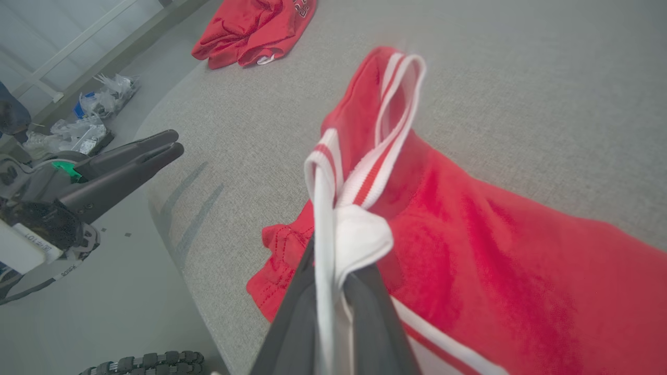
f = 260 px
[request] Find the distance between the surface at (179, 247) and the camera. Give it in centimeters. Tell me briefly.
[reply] 23.1 centimeters.
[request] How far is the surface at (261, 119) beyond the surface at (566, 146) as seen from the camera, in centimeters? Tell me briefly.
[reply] 10.5 centimeters, approximately.
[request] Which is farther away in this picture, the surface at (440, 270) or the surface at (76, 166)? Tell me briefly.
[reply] The surface at (76, 166), by depth.
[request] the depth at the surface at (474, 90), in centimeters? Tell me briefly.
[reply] It's roughly 18.6 centimeters from the lens.
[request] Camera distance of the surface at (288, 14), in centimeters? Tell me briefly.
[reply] Estimated at 30.3 centimeters.
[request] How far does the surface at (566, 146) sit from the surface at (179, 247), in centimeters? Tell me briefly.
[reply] Straight line: 29.8 centimeters.
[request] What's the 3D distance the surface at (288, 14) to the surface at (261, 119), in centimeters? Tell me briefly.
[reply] My estimate is 15.0 centimeters.
